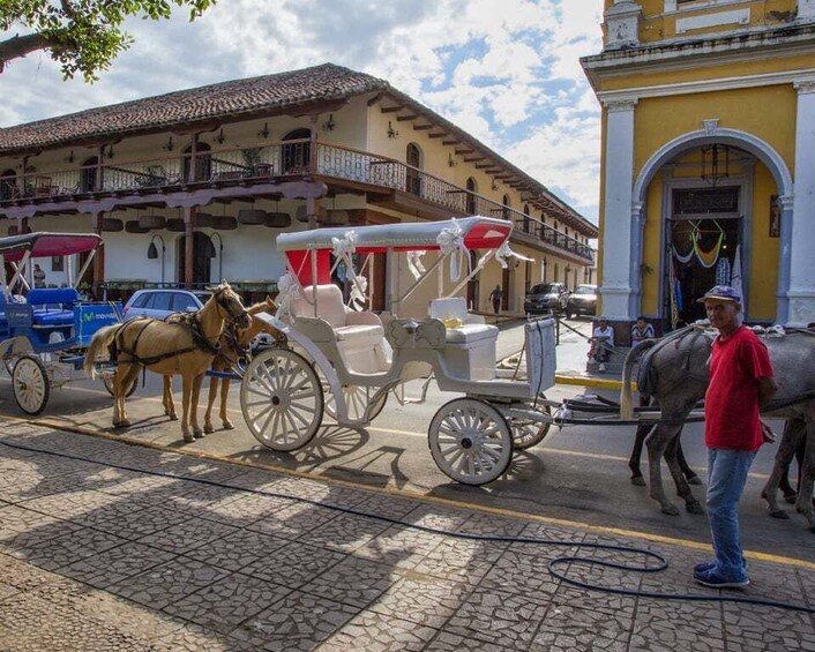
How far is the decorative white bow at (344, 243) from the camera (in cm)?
649.6
